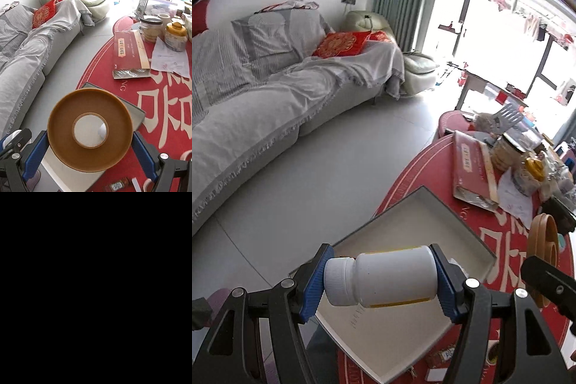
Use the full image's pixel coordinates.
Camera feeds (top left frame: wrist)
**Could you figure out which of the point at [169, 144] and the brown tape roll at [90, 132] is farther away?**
I think the brown tape roll at [90, 132].

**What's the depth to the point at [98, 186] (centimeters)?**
Roughly 22.8 cm from the viewpoint.

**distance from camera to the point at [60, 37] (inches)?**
Somewhere near 41.0 in.

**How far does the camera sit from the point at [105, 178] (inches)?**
About 9.3 in.

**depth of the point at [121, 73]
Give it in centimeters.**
I'd say 36.2 cm.

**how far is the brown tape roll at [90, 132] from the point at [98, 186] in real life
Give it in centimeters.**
About 15.3 cm.

